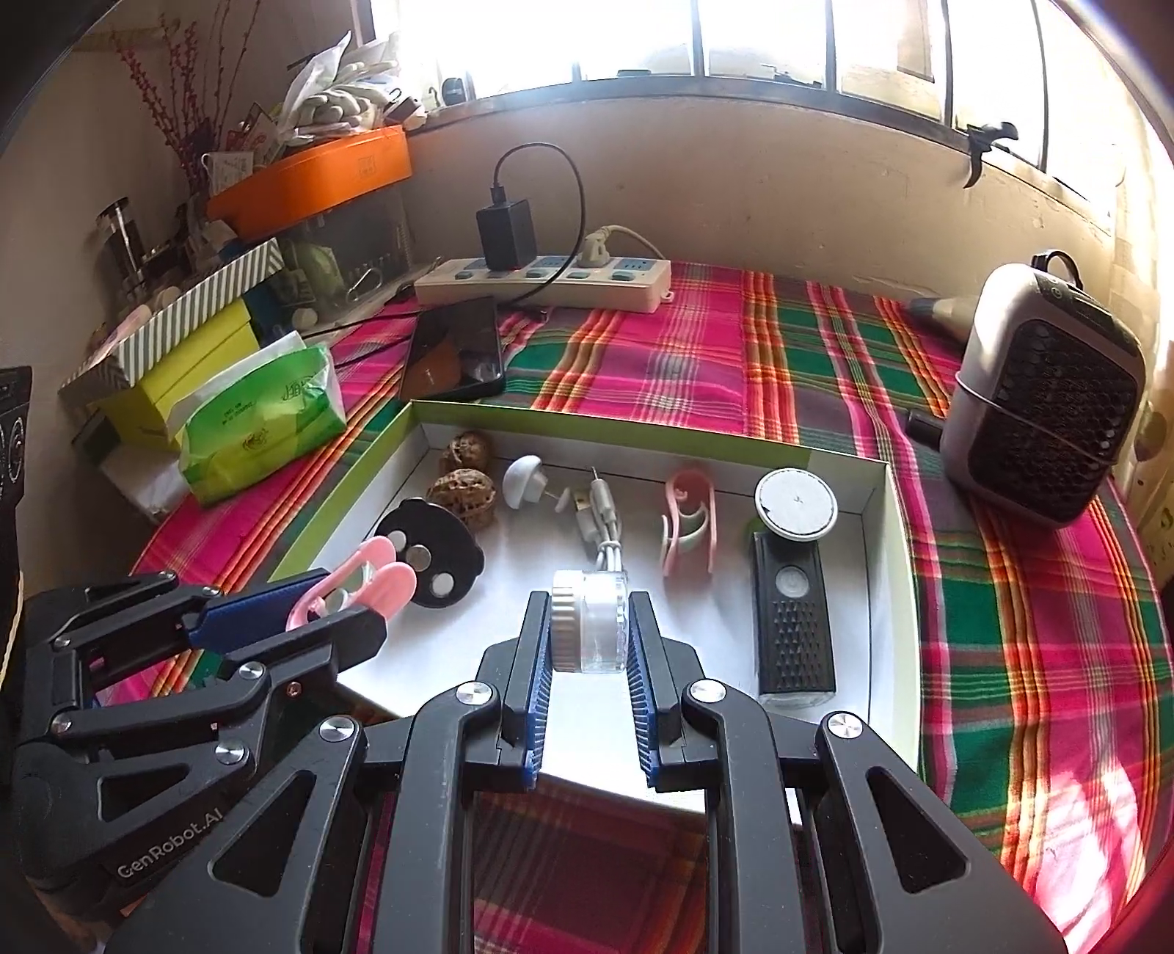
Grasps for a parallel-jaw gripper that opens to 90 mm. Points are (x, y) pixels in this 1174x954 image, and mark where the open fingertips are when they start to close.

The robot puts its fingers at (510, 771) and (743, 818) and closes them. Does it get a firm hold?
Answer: Yes

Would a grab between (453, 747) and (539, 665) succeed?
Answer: No

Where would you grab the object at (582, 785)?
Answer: [[612, 838], [635, 765]]

